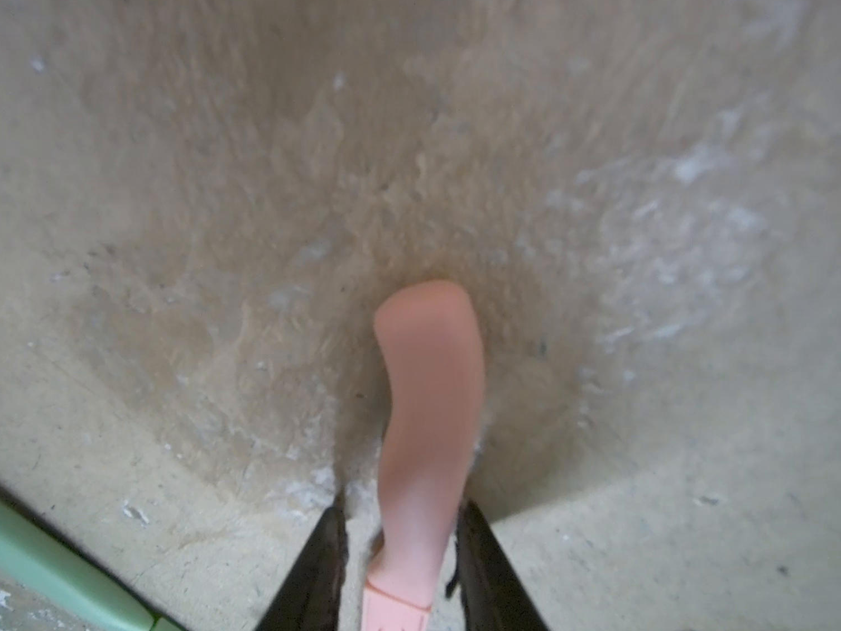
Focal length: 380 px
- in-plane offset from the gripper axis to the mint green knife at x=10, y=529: Left: 123 millimeters; down: 23 millimeters
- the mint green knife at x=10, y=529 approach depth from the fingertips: 14 millimeters
